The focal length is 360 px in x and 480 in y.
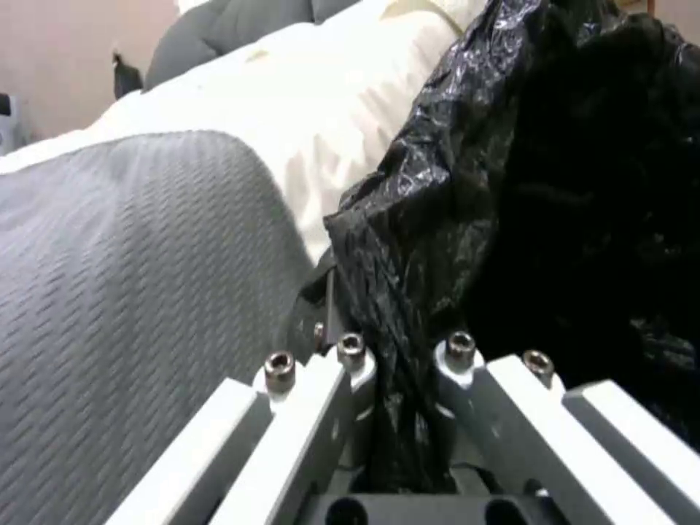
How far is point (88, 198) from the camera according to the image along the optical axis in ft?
0.779

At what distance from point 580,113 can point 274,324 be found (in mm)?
213

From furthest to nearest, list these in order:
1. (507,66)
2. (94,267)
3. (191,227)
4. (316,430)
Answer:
(191,227) > (94,267) > (507,66) > (316,430)

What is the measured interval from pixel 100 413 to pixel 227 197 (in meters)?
0.130

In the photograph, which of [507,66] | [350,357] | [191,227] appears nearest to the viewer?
[350,357]

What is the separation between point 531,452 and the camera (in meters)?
0.071

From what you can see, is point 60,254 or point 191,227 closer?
point 60,254

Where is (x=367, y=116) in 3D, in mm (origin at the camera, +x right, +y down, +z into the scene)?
(22, -127, 417)

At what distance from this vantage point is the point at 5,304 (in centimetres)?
16.6

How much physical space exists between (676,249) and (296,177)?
253mm

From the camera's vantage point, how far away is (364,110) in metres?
0.415

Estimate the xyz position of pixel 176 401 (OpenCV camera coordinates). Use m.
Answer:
(-0.099, 0.061, 0.202)

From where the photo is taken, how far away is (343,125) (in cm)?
37.8

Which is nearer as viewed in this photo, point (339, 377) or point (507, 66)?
point (339, 377)

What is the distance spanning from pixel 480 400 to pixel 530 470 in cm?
1.8

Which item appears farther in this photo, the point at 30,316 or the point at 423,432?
the point at 30,316

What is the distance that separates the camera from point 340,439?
0.089 m

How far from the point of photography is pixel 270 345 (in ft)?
0.867

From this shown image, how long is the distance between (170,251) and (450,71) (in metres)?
0.178

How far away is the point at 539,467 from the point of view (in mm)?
68

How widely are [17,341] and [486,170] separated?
206 millimetres

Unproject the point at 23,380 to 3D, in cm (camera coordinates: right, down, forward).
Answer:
(-14.4, 4.0, 15.4)

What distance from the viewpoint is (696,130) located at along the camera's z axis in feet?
0.486
